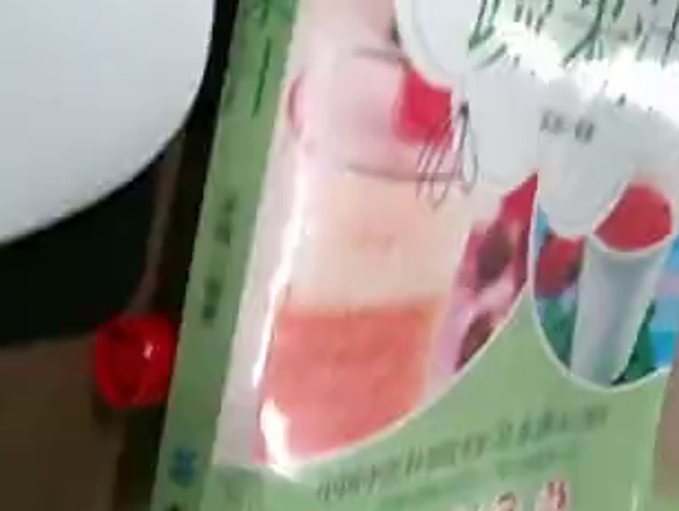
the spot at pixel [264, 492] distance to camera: 14.2 cm
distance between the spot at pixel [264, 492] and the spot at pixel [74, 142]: 6.7 cm
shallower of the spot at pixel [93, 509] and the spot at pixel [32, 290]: the spot at pixel [32, 290]
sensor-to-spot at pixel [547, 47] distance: 17.0 cm
